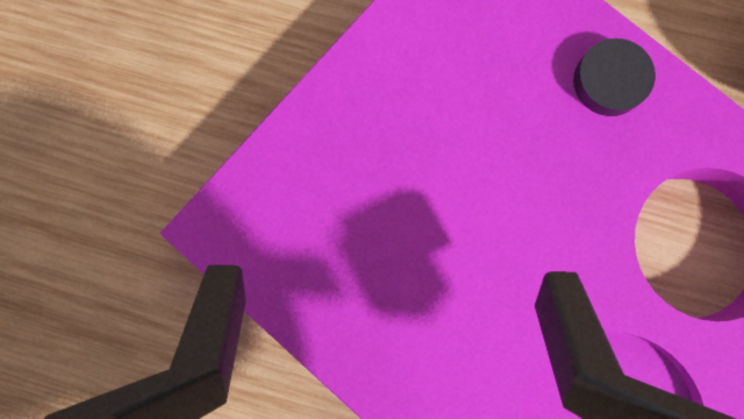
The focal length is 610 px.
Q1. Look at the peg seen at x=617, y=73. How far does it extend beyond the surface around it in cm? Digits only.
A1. 0.6

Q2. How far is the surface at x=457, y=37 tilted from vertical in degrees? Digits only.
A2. 90

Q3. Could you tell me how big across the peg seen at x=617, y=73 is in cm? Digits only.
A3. 2.0

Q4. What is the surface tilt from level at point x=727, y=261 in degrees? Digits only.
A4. 0

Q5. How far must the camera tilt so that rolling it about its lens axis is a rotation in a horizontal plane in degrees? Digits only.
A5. 8

